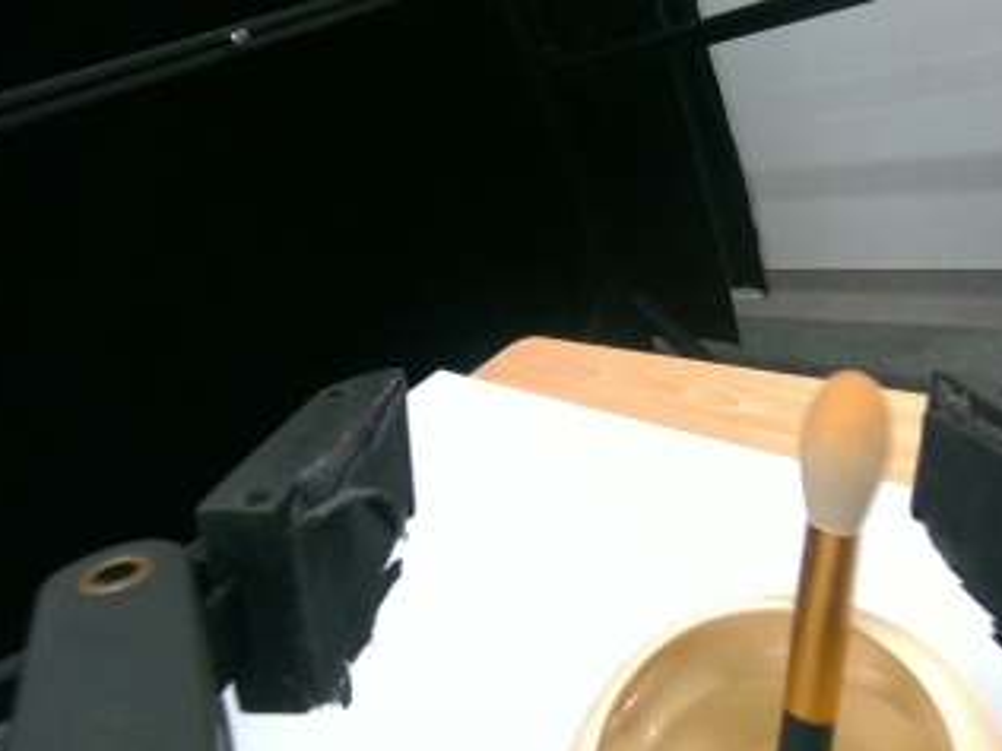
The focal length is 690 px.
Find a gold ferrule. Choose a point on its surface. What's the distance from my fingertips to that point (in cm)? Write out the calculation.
Where the fingertips would meet: pixel (652, 419), depth ~ 11.2 cm
Gold ferrule: pixel (819, 625), depth ~ 15.6 cm
Ahead = object depth - fingertip depth = 15.6 - 11.2 = 4.4 cm
Right of the fingertips ~ 4.2 cm
Down from the fingertips ~ 5.0 cm
Straight-line distance = sqrt(ahead**2 + right**2 + down**2) = sqrt(4.4**2 + 4.2**2 + 5.0**2) = 7.9 cm
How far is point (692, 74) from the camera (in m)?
1.574
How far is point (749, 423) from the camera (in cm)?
45.1
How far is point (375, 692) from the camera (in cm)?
33.5
